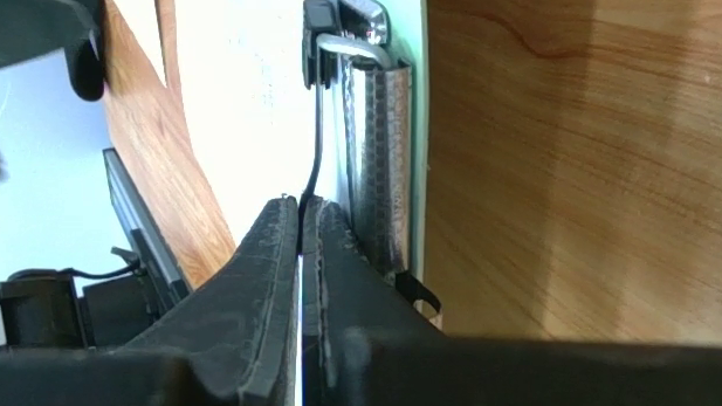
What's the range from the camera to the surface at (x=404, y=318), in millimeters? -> 89 millimeters
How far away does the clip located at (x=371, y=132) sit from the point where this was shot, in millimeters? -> 117 millimeters
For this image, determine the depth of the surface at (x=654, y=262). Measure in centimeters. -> 13.0 centimeters
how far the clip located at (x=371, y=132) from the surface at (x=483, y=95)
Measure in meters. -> 0.051 meters
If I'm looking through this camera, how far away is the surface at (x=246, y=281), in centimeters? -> 10.0 centimeters
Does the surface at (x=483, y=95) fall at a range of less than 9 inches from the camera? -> yep
